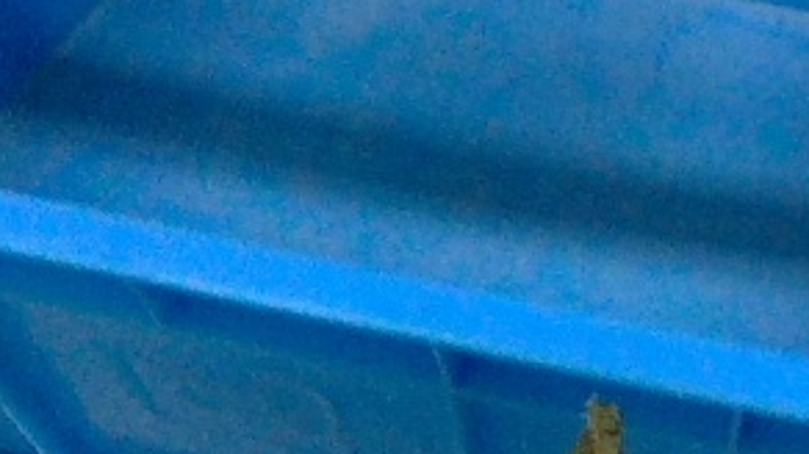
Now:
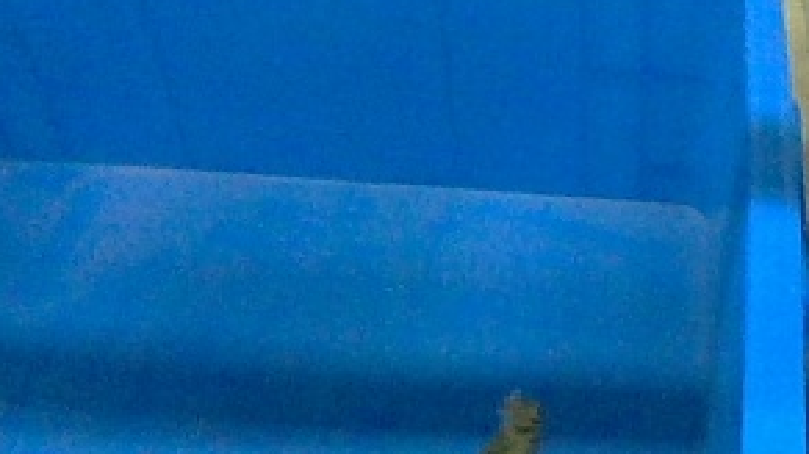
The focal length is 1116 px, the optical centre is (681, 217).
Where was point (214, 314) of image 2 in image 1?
[444, 92]
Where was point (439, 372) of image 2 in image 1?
[665, 177]
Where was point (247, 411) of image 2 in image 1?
[476, 192]
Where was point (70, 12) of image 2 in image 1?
out of view
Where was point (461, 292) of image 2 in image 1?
[689, 98]
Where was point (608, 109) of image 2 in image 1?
out of view
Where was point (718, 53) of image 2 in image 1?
out of view
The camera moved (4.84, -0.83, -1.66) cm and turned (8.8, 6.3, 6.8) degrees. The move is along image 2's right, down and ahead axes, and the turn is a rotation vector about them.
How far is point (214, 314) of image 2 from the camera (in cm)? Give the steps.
In image 1: (444, 92)
Lens distortion: small
Corrected for the turn = (444, 92) rotated by (-8.8, -6.3, -6.8) degrees = (310, 300)
Parallax in x = 310 - 214 = 96 px
Pixels from centre = 310 - 681 = -371 px
Depth = (focal length × move right - pixels from centre × move ahead) / parallax = (1116 × 4.84 - (-371) × (-1.66)) / 96 = (5401.44 - 615.86) / 96 = 4785.58 / 96 = 49.8 cm
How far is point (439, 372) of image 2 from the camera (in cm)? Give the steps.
In image 1: (665, 177)
Lens distortion: small
Corrected for the turn = (665, 177) rotated by (-8.8, -6.3, -6.8) degrees = (547, 359)
Parallax in x = 547 - 439 = 108 px
Pixels from centre = 547 - 681 = -134 px
Depth = (focal length × move right - pixels from centre × move ahead) / parallax = (1116 × 4.84 - (-134) × (-1.66)) / 108 = (5401.44 - 222.44) / 108 = 5179 / 108 = 48.0 cm
